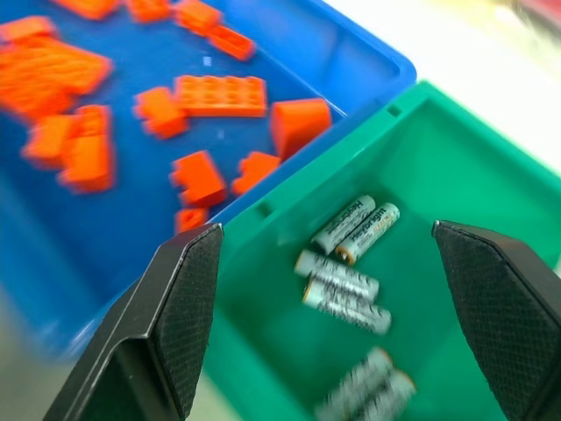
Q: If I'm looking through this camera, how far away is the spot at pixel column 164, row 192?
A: 20.8 cm
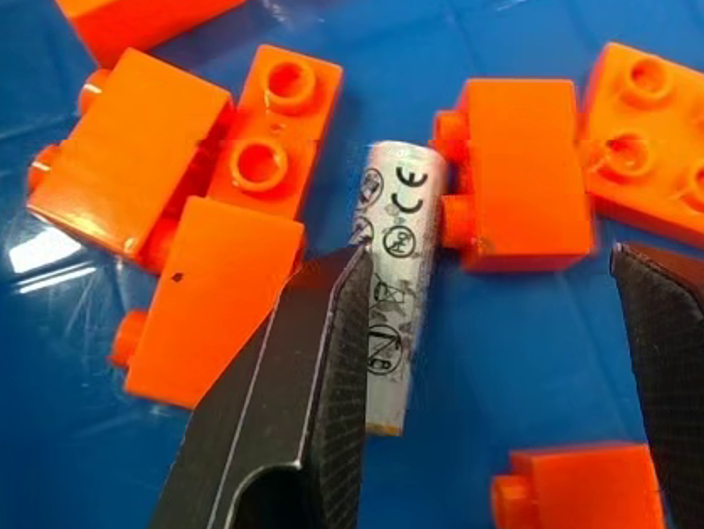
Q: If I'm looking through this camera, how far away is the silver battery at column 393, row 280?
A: 10.9 cm
